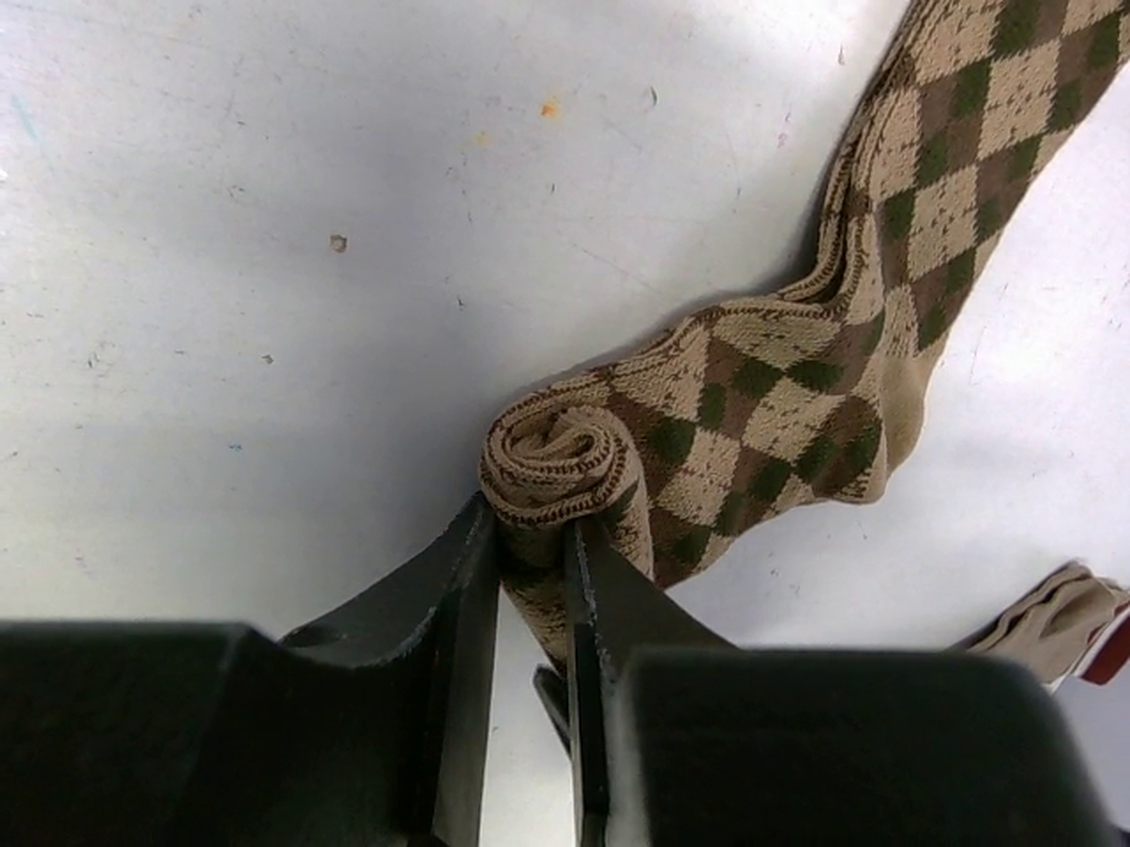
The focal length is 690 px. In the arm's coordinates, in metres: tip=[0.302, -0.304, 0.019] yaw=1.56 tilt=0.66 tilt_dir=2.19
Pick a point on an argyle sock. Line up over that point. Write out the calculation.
Argyle sock: pixel (774, 404)
Going straight down, the gripper lands at: (535, 510)
Error right in the picture ≈ 0.065 m
Error up in the picture ≈ 0.010 m
Picture right, in the arm's axes = (cos(yaw), sin(yaw)) = (cos(1.56), sin(1.56)) = (0.011, 1.000)
Picture up, in the arm's axes = (-sin(yaw), cos(yaw)) = (-1.000, 0.011)
Move = error right · picture right + error up · picture up = 0.065 · (0.011, 1.000) + 0.010 · (-1.000, 0.011) = (-0.009, 0.065) m
Goal = tip + move = (0.302, -0.304) + (-0.009, 0.065) = (0.293, -0.239) m
Length of the move = √((-0.009)² + 0.065²) = 0.066 m
Lined up before the move (within 0.02 m)? 0.066 ≥ 0.02, so no
